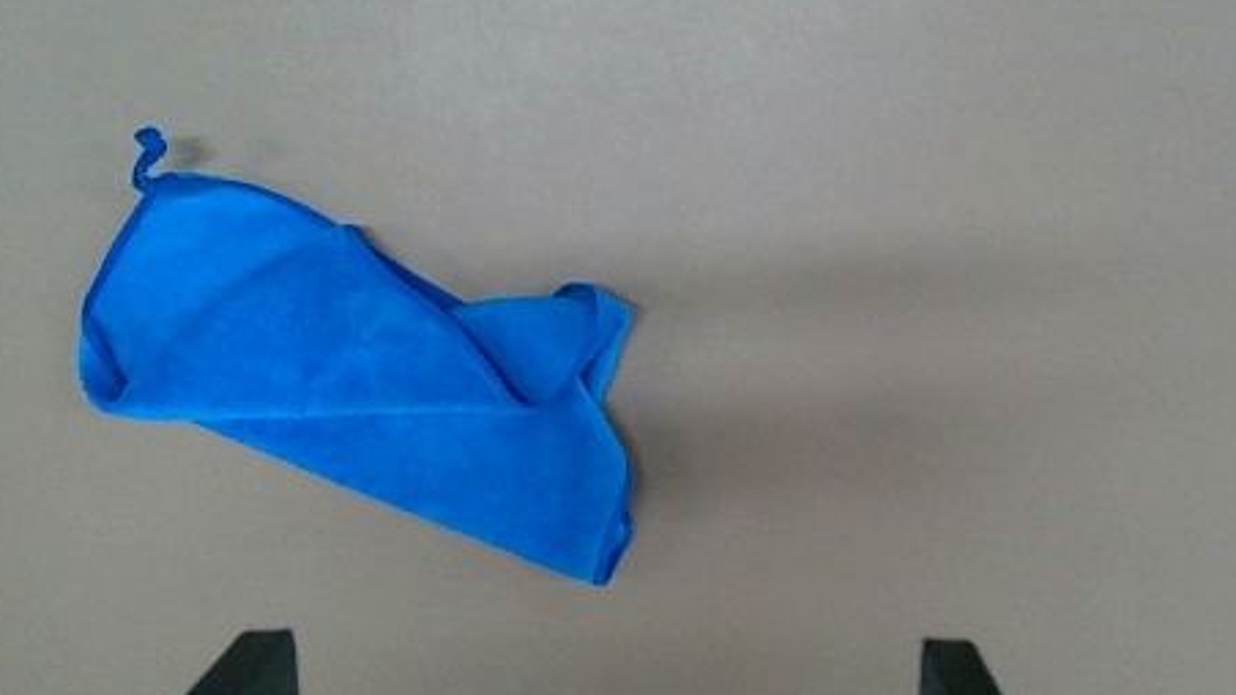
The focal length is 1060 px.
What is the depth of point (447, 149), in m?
0.515
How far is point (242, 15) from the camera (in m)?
0.503
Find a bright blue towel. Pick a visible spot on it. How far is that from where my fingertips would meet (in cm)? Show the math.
Where the fingertips would meet: pixel (618, 660), depth ~ 16.4 cm
Bright blue towel: pixel (247, 318), depth ~ 51.8 cm
Forward = object depth - fingertip depth = 51.8 - 16.4 = 35.4 cm
Right of the fingertips ~ -20.5 cm
Down from the fingertips ~ -3.8 cm
Total distance = sqrt(forward**2 + right**2 + down**2) = sqrt(35.4**2 + (-20.5)**2 + (-3.8)**2) = 41.1 cm
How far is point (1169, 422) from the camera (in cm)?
53.9
